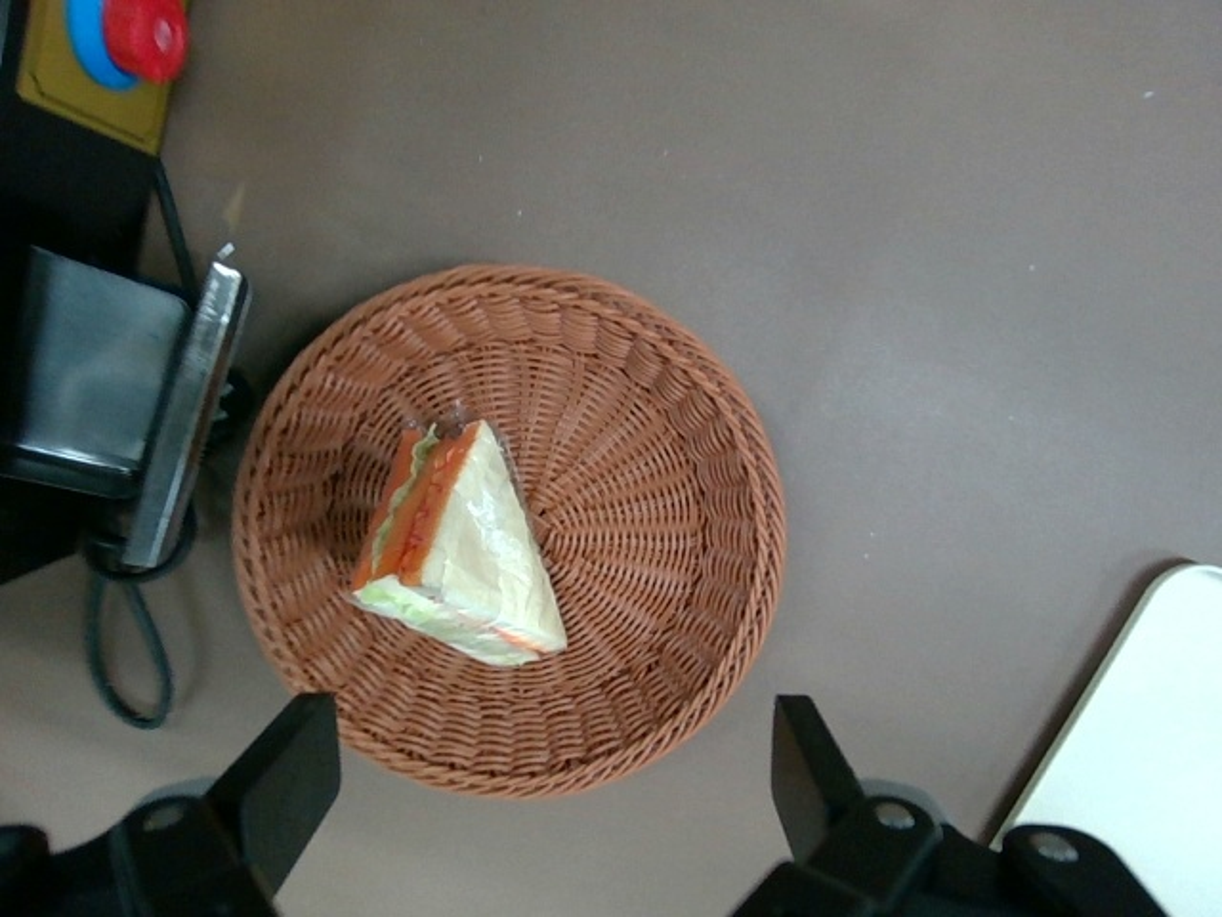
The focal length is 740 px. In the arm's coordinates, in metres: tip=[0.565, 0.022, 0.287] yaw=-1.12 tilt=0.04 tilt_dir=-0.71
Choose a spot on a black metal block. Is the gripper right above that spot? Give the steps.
Black metal block: at (105, 392)
Spot straight below the gripper: (574, 492)
Offset right in the image ≈ -0.237 m
Offset up in the image ≈ 0.061 m
Image right, in the arm's axes = (cos(yaw), sin(yaw)) = (cos(-1.12), sin(-1.12)) = (0.436, -0.900)
Image up, in the arm's axes = (-sin(yaw), cos(yaw)) = (0.900, 0.436)
Move = offset right · image right + offset up · image up = -0.237 · (0.436, -0.900) + 0.061 · (0.900, 0.436) = (-0.048, 0.240) m
Goal = tip + move = (0.565, 0.022) + (-0.048, 0.240) = (0.517, 0.262) m
Distance to move = √((-0.048)² + 0.240²) = 0.245 m
Lined up (within 0.02 m)? 0.245 ≥ 0.02, so no
